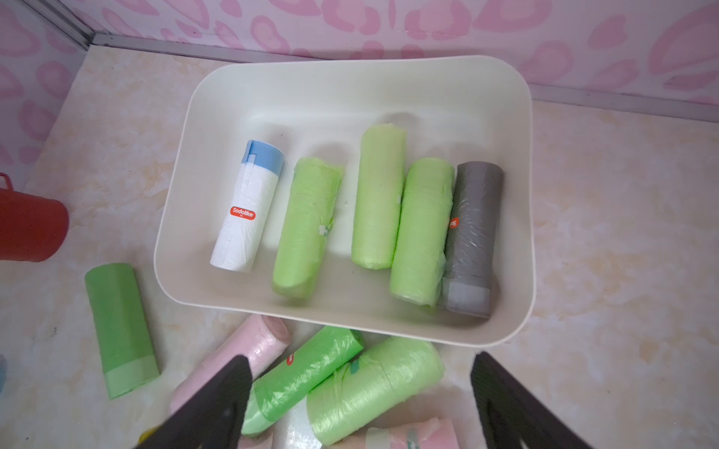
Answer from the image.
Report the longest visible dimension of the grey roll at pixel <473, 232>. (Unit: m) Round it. Roughly 0.15 meters.
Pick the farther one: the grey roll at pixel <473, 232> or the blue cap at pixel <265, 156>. The blue cap.
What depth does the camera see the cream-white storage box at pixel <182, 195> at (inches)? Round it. Roughly 11 inches.
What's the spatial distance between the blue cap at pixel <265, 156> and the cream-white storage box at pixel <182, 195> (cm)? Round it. Roughly 10 centimeters.
